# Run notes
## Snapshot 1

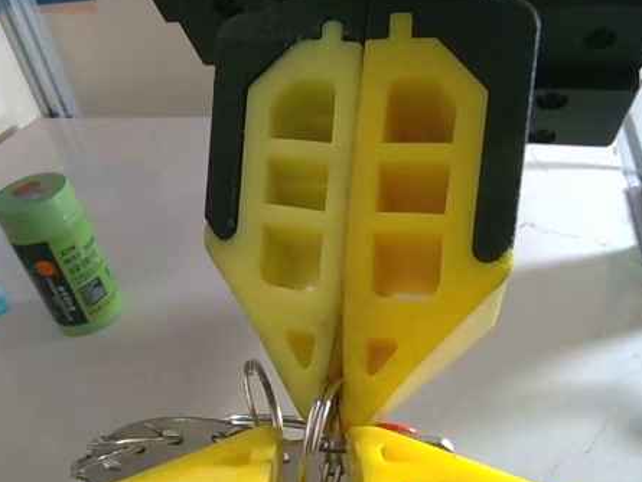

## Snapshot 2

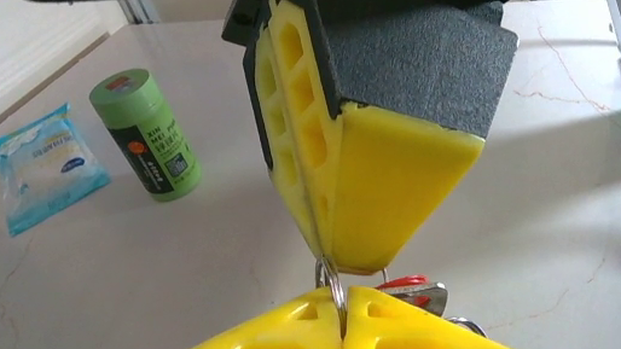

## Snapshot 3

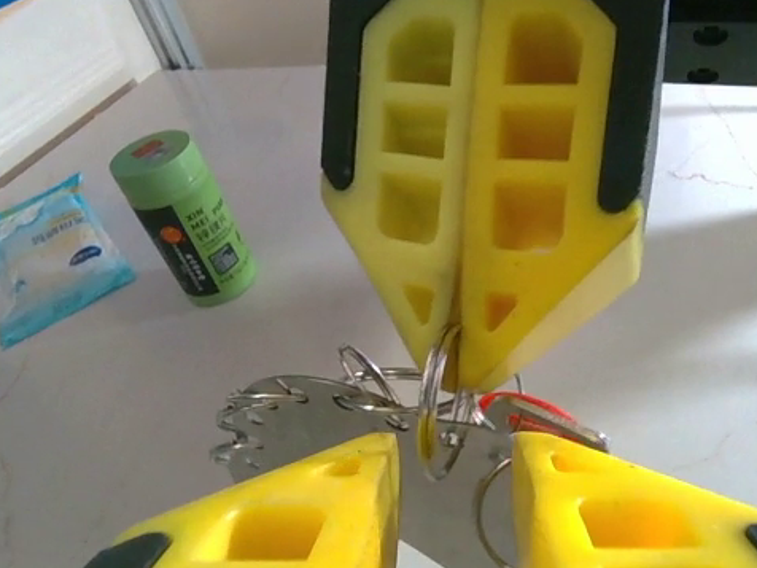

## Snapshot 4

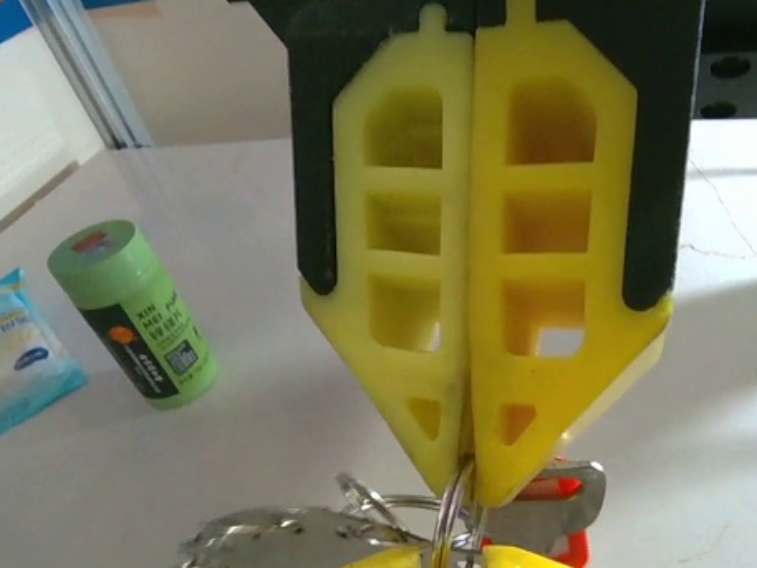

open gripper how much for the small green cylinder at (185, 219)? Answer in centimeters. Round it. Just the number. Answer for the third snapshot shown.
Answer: 5
